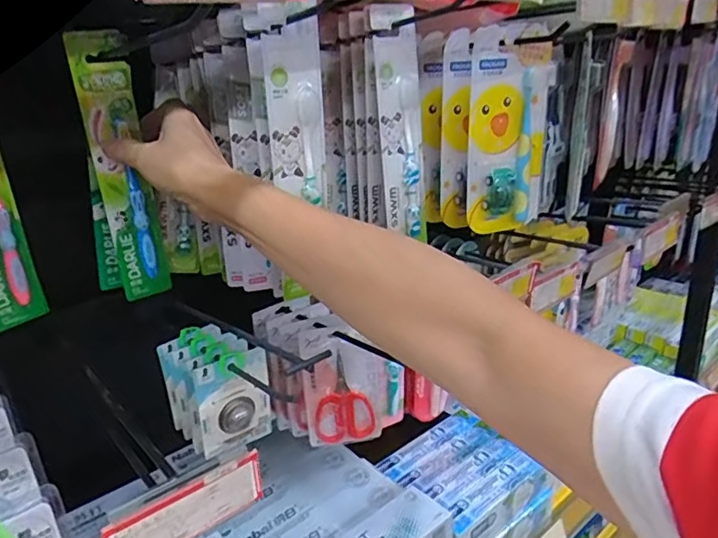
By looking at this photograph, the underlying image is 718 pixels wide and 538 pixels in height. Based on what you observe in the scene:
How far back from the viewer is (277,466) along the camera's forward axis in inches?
27.77

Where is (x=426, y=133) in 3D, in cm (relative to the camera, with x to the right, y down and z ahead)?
(7.7, -15.5, 62.3)

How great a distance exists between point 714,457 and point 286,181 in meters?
0.330

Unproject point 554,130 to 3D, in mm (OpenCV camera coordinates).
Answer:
(257, -182, 719)

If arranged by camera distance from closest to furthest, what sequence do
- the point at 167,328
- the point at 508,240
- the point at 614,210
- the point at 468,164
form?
the point at 468,164 < the point at 167,328 < the point at 508,240 < the point at 614,210

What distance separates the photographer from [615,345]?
1.067 m

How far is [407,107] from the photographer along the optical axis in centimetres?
52.4

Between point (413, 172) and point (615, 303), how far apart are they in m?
0.635

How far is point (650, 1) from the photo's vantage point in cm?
56.7

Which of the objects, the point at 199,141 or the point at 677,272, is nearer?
the point at 199,141

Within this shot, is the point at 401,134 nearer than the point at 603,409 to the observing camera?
No

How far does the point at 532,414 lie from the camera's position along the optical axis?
0.283 m

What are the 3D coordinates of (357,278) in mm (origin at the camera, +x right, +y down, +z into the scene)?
(-1, 6, 345)

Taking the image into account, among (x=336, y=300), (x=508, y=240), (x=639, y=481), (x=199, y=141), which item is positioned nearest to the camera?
(x=639, y=481)

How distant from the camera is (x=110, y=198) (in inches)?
18.55

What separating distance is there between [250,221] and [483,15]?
368mm

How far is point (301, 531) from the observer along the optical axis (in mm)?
608

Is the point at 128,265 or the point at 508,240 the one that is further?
the point at 508,240

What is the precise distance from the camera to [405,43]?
510 millimetres

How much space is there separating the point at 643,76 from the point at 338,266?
2.693 feet

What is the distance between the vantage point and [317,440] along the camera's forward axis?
1.986 feet

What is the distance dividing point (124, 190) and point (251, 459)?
0.873 feet

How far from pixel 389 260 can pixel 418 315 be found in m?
0.039
